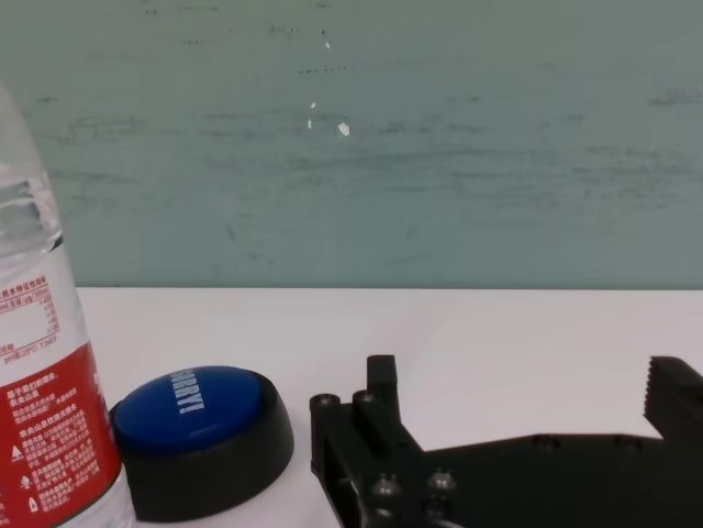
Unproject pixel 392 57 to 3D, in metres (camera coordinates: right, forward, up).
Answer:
(0.021, 0.456, 0.147)

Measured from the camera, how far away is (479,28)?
435 millimetres

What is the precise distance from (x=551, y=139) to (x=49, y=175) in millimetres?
408

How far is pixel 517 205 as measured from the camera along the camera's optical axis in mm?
468

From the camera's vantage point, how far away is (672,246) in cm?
45.2

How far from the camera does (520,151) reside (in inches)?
17.93

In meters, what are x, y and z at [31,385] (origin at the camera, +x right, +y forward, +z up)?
(-0.103, 0.210, -0.035)

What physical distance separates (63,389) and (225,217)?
0.33 meters

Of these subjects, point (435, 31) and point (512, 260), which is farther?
point (512, 260)

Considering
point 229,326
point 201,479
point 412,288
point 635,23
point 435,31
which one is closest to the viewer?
point 201,479

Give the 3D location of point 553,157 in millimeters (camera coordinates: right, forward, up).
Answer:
(129, 451, 78)

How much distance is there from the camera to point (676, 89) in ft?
1.37

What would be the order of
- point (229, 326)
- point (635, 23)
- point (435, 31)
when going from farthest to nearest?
point (229, 326), point (435, 31), point (635, 23)

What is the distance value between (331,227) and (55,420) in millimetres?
316

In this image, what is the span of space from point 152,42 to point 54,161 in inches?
5.55

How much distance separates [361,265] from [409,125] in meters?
0.11

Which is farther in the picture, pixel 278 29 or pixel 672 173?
pixel 278 29

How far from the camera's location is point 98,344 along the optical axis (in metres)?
0.47

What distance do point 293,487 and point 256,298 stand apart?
0.24 meters

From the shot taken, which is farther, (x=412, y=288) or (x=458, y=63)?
(x=412, y=288)

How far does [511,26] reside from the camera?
43.0 centimetres

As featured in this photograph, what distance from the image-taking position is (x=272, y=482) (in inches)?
11.83

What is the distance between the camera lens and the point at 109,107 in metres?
0.53
